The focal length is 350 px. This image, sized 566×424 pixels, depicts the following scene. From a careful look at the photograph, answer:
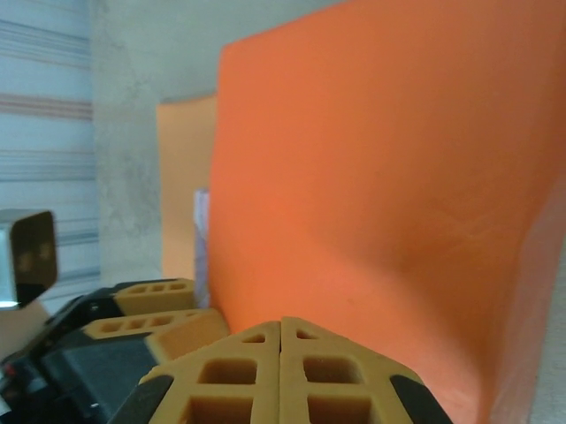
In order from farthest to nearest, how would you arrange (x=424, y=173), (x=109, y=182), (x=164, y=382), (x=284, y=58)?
(x=109, y=182) > (x=284, y=58) > (x=424, y=173) > (x=164, y=382)

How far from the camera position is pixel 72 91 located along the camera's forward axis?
0.580 meters

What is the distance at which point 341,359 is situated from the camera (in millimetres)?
72

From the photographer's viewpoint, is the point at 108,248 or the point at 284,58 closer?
the point at 284,58

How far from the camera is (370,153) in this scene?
105mm

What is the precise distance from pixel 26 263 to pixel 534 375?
0.223 metres

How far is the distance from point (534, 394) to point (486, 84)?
0.127 m

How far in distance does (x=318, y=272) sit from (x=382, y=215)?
0.034 metres

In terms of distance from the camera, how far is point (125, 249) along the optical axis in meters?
0.509

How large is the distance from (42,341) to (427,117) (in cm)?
18.9

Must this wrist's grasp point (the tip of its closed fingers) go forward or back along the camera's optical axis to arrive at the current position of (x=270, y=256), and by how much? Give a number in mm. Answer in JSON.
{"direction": "forward", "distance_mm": 49}

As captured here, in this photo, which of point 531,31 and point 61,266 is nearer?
point 531,31

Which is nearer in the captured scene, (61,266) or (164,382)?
(164,382)

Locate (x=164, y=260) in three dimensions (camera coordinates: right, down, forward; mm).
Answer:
(-136, 58, 404)

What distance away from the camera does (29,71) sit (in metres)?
0.541

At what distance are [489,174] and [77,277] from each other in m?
0.705

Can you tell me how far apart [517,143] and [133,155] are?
17.52 inches

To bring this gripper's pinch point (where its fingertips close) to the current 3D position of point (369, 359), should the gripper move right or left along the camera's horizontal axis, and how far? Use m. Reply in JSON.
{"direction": "right", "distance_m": 0.017}

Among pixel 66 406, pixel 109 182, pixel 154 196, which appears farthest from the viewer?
pixel 109 182

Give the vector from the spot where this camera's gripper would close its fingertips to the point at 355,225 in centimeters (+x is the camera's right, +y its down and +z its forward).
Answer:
(2.3, -2.9, 1.6)

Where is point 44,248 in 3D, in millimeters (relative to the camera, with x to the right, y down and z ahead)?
(-122, 20, 179)

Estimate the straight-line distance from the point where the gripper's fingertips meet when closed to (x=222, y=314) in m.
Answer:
0.092

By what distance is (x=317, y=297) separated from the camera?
0.125 metres

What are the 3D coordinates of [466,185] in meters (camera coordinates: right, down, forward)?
(0.046, -0.006, 0.086)

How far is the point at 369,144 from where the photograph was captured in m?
0.105

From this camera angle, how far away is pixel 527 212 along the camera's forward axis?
0.079 m

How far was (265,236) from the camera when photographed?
14.4 cm
